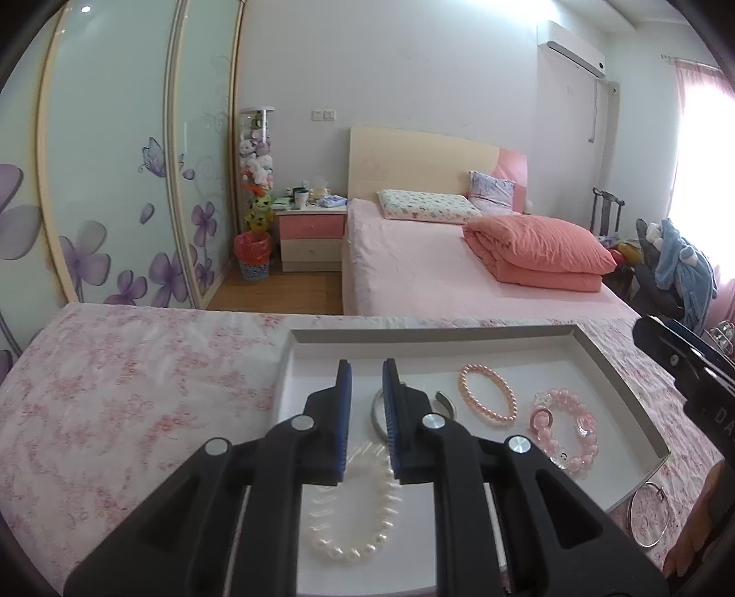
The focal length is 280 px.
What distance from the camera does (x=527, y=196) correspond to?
212.0 centimetres

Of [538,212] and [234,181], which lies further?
[538,212]

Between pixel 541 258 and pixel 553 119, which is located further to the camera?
pixel 553 119

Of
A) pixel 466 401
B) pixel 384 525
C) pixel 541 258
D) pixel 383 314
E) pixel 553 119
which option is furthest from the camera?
pixel 553 119

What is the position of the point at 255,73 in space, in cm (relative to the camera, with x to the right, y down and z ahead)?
(-80.8, -165.3, 144.2)

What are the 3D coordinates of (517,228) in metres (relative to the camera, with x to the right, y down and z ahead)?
(0.655, -0.309, 1.073)

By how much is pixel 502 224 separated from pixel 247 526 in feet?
4.29

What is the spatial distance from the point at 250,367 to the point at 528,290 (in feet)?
3.76

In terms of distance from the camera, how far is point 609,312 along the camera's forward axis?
0.93 metres

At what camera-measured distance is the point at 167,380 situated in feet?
0.69

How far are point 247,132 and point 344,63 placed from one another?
853 mm

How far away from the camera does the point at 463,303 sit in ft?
3.10

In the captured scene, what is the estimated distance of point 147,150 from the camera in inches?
31.98

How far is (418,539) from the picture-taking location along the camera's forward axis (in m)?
0.12

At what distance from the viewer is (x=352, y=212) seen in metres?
1.74

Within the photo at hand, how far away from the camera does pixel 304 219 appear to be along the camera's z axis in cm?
175.6

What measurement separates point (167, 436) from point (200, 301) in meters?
1.51

